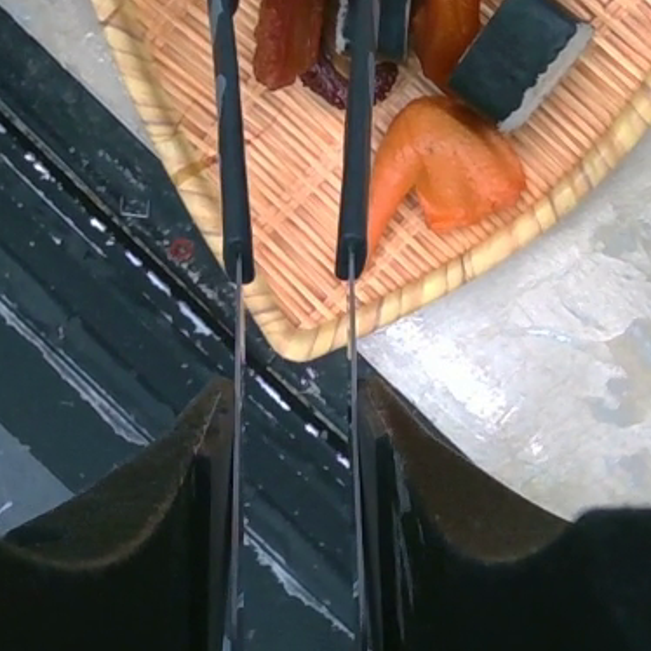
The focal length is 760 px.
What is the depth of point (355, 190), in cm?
16.4
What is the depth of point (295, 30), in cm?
23.8
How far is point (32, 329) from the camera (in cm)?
33.9
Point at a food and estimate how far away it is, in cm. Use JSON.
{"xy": [530, 42], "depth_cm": 22.2}
